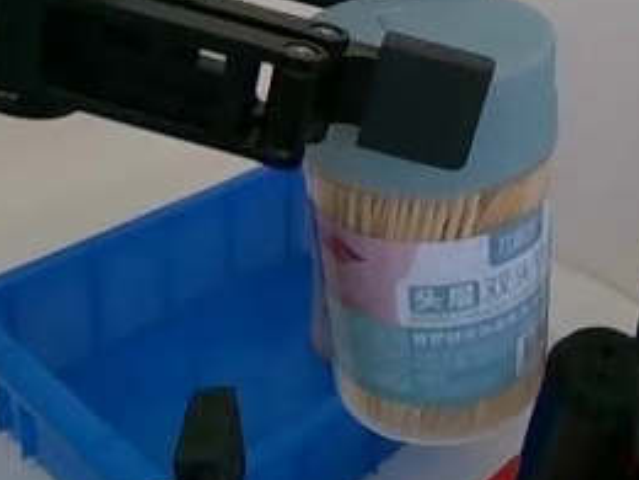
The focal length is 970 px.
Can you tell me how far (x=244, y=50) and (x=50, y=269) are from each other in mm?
381

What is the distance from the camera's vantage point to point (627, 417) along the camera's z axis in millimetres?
302

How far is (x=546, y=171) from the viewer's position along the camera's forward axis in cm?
17.5

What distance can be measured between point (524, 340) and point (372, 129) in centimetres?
6.4

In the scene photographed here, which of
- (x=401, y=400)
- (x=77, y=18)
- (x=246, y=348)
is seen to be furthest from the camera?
(x=246, y=348)

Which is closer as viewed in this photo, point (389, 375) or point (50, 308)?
point (389, 375)

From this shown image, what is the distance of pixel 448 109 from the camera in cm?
14.7

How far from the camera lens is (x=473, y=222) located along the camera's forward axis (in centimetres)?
16.8

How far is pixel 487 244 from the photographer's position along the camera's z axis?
172 mm

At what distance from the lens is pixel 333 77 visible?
0.144 m

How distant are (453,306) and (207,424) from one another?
48 mm

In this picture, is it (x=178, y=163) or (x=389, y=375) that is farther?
(x=178, y=163)

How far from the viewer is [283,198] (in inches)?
23.61

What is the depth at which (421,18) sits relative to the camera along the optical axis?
176 millimetres

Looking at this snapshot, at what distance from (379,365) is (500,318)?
0.025 m

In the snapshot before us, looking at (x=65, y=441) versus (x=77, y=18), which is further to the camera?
(x=65, y=441)

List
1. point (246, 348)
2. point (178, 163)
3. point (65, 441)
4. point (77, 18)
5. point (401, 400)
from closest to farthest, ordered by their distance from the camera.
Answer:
point (77, 18), point (401, 400), point (65, 441), point (246, 348), point (178, 163)

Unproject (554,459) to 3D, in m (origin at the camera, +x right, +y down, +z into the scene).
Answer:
(0.076, 0.070, 0.319)

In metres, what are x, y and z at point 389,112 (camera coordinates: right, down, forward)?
(0.011, -0.020, 0.148)

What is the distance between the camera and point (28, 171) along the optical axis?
693 millimetres

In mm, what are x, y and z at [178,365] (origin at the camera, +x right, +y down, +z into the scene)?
(-75, 66, 546)

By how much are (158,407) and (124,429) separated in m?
0.021
